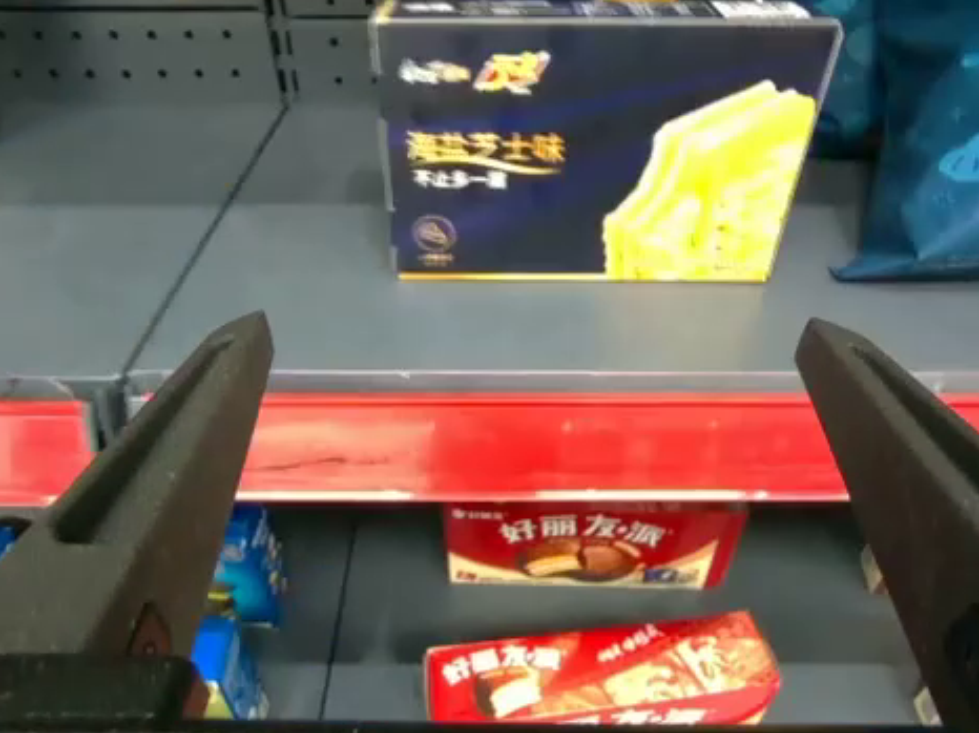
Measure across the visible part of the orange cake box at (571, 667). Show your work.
Real span ≈ 25.0 cm
Edges: (425, 667), (776, 667)
Span in pixels = 776 - 425 = 351 px
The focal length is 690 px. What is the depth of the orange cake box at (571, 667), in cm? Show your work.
Distance = focal length · real span / span in pixels = 690 · 25.0 / 351 = 49.1 cm
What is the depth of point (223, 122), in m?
0.436
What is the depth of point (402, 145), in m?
0.260
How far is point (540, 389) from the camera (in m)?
0.256
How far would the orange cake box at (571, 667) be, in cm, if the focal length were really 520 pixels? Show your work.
Distance = focal length · real span / span in pixels = 520 · 25.0 / 351 = 37.0 cm
